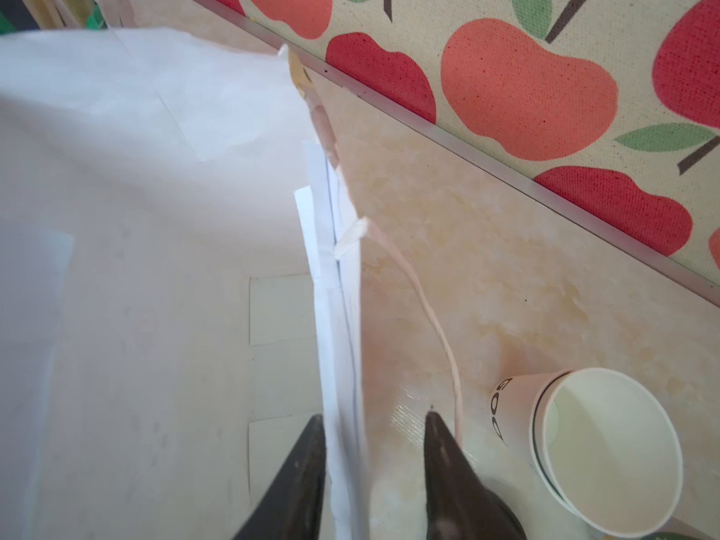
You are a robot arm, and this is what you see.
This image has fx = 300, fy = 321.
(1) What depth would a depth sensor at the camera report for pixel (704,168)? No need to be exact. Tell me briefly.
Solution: Approximately 10 inches.
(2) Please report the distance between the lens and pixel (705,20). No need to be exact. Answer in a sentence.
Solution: I'd say 8 inches.
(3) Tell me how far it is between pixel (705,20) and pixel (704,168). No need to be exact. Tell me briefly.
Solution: roughly 5 inches
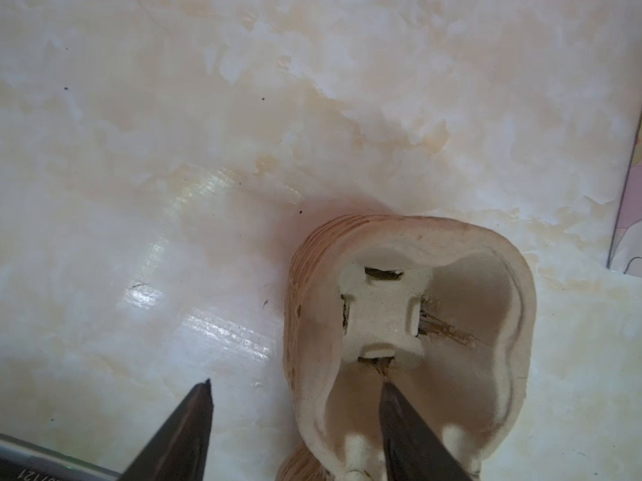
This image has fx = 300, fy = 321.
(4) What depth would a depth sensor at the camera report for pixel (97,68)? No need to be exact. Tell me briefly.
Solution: Approximately 6 inches.
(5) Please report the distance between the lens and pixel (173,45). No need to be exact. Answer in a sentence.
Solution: I'd say 6 inches.
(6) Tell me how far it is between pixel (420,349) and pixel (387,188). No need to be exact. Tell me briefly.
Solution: roughly 4 inches
